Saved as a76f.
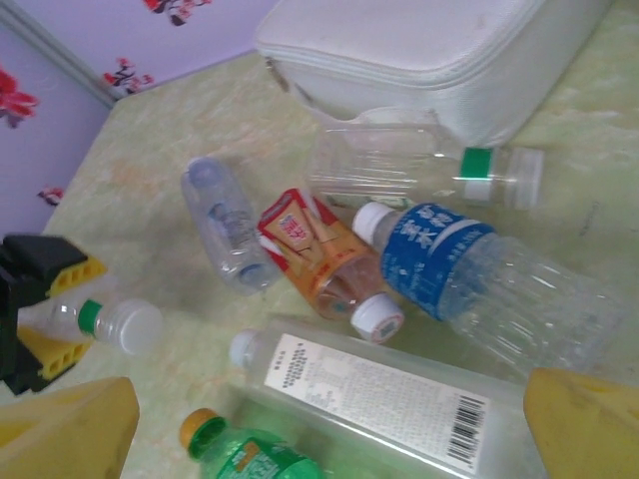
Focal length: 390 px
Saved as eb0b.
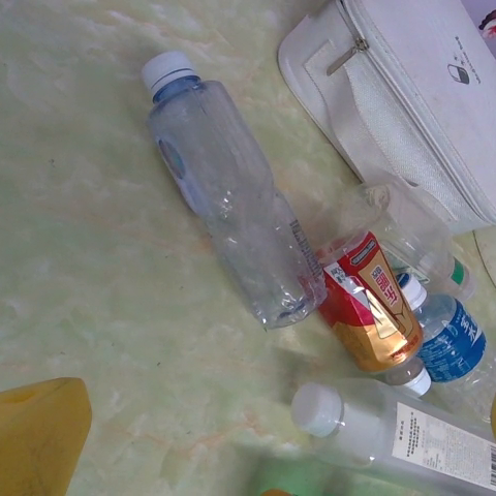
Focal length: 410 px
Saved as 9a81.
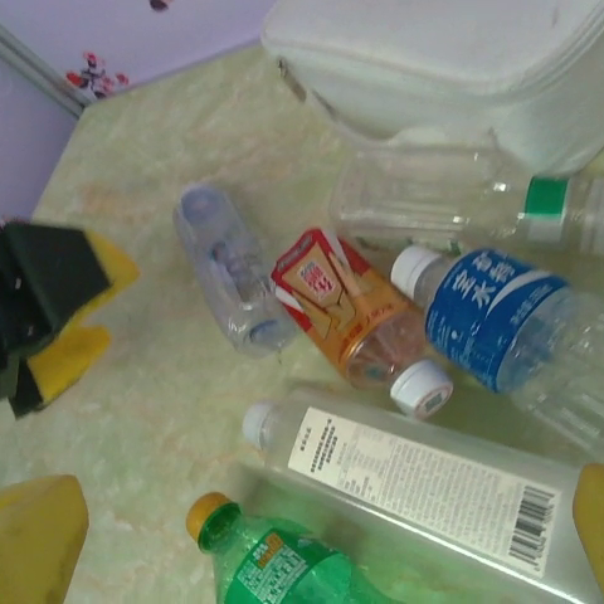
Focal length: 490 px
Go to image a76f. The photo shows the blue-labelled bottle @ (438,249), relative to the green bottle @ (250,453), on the right.
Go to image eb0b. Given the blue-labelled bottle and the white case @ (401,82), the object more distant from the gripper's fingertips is the white case.
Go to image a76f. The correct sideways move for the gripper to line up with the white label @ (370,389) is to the right.
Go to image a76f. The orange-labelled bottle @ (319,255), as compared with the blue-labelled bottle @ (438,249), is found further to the left in the image.
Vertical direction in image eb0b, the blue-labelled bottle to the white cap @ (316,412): down.
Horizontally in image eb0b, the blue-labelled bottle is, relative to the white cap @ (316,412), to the left.
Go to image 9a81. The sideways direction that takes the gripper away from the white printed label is left.
